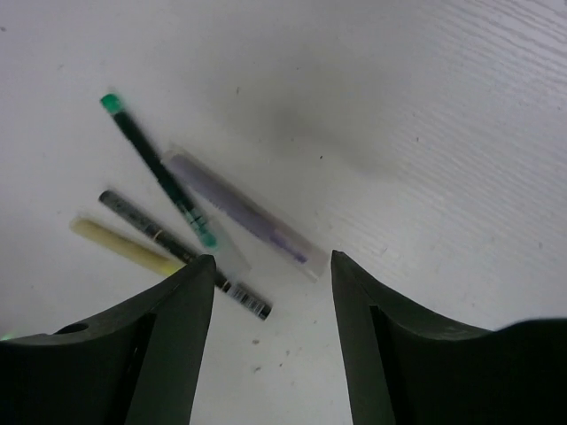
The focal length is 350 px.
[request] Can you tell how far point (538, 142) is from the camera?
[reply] Somewhere near 15.4 cm.
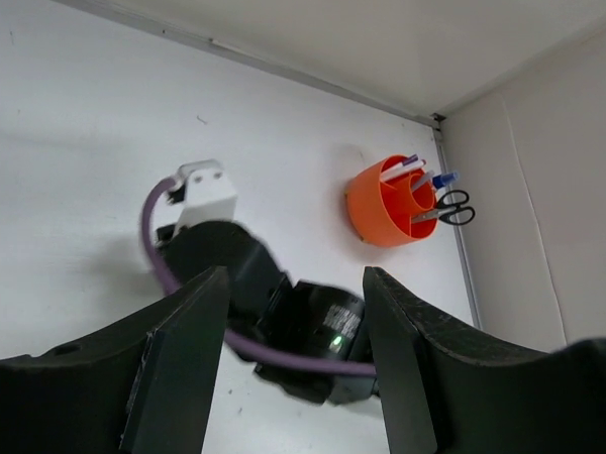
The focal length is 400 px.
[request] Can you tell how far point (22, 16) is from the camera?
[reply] Somewhere near 46.3 cm.
